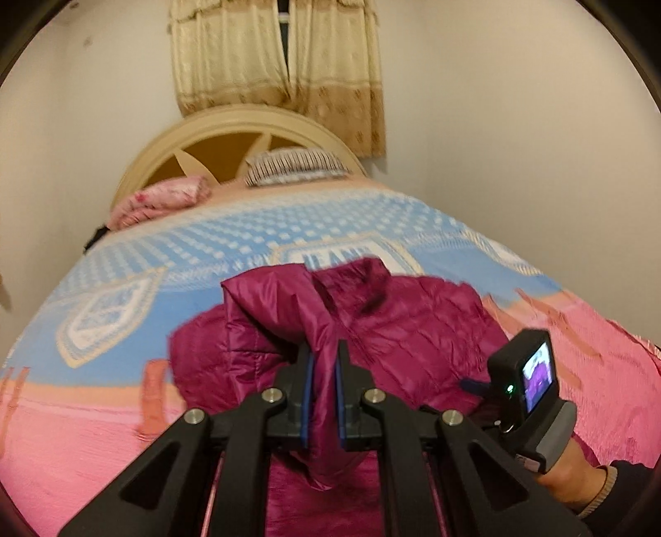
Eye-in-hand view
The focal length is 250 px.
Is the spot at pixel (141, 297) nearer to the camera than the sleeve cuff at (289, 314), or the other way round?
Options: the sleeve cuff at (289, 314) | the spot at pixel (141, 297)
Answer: the sleeve cuff at (289, 314)
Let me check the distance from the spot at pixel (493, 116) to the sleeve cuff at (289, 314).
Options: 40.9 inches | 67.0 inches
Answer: 67.0 inches
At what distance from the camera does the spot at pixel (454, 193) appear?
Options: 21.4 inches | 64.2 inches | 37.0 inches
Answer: 64.2 inches
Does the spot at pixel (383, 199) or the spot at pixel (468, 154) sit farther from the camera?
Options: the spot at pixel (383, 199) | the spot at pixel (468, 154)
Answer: the spot at pixel (468, 154)
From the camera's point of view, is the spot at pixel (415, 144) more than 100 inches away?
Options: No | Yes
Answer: No
